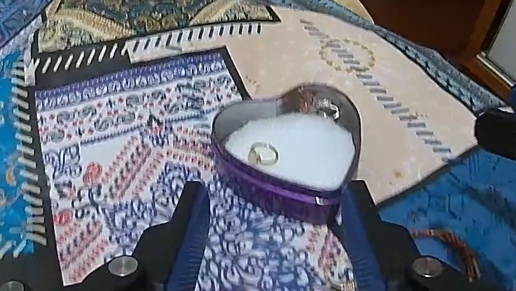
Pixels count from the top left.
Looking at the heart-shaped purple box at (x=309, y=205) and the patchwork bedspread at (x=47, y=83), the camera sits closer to the heart-shaped purple box.
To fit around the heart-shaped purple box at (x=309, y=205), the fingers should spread 0.096 metres.
